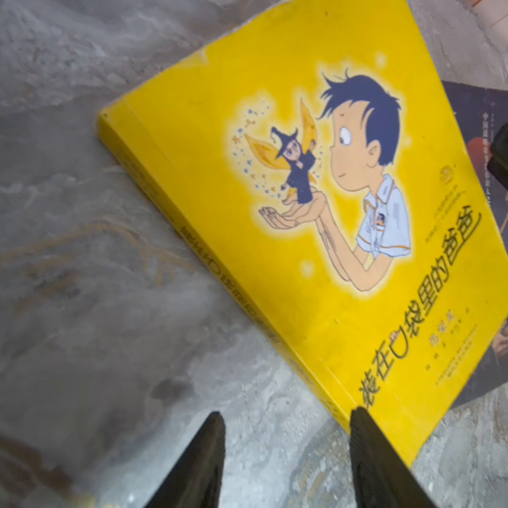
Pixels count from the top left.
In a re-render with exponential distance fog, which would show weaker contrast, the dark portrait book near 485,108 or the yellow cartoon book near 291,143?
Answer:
the dark portrait book
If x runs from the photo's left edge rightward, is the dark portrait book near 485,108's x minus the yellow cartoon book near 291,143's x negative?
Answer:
no
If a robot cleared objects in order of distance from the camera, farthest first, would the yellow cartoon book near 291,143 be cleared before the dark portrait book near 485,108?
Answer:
no
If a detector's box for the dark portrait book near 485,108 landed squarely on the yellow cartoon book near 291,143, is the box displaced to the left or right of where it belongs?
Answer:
left
